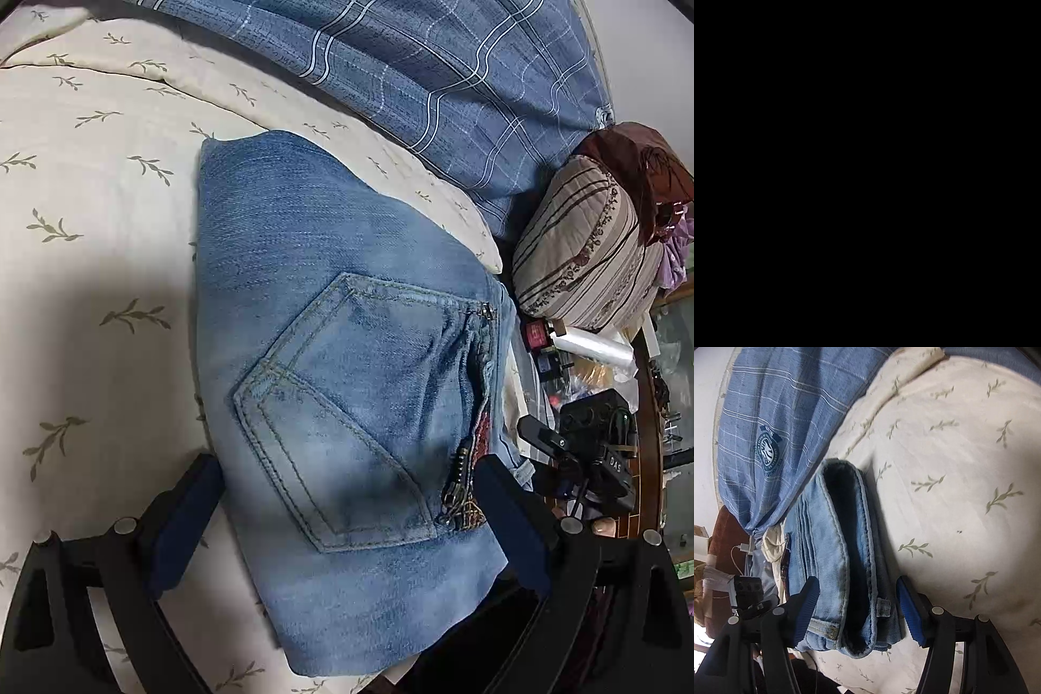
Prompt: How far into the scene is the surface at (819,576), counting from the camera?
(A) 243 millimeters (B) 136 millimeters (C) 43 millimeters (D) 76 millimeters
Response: B

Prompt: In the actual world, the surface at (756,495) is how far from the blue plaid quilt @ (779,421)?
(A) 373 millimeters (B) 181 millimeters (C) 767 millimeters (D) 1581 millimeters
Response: A

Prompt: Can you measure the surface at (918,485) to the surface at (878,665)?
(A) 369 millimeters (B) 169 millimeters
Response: B

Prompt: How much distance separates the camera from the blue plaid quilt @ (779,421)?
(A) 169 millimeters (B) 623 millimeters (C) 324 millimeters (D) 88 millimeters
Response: C

